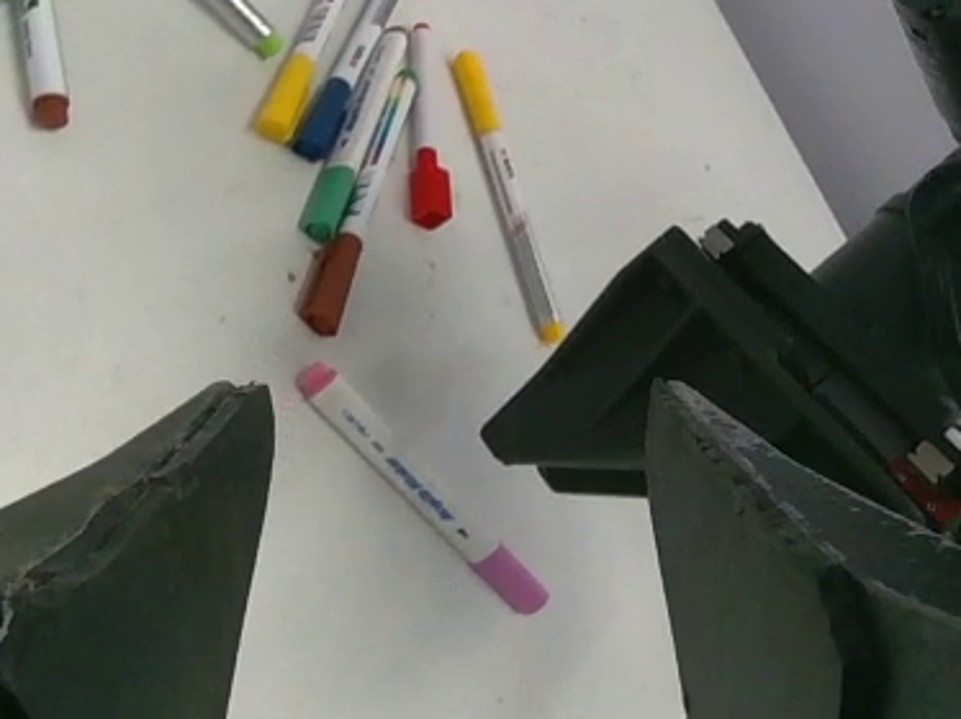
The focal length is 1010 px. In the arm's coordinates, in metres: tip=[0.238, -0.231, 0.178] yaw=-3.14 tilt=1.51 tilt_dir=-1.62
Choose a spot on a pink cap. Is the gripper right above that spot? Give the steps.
Pink cap: pixel (499, 568)
Spot straight below the gripper: (19, 625)
Offset right in the picture ≈ 0.159 m
Offset up in the picture ≈ 0.053 m
Picture right, in the arm's axes = (cos(yaw), sin(yaw)) = (cos(-3.14), sin(-3.14)) = (-1.000, -0.002)
Picture up, in the arm's axes = (-sin(yaw), cos(yaw)) = (0.002, -1.000)
Move = offset right × picture right + offset up × picture up = 0.159 × (-1.000, -0.002) + 0.053 × (0.002, -1.000) = (-0.159, -0.053) m
Target = tip + move = (0.238, -0.231) + (-0.159, -0.053) = (0.079, -0.284) m
Length of the move = √((-0.159)² + (-0.053)²) = 0.168 m
Lined up (within 0.02 m)? 0.168 ≥ 0.02, so no
